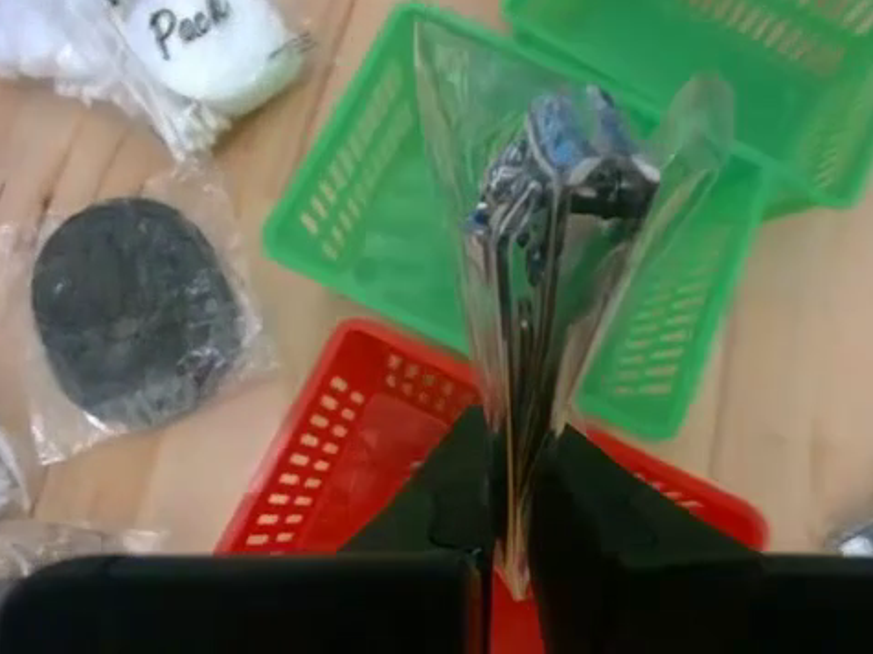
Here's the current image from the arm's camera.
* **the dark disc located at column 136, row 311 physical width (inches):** 2.9
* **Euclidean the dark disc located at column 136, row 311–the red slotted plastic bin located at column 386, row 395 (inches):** 4.1
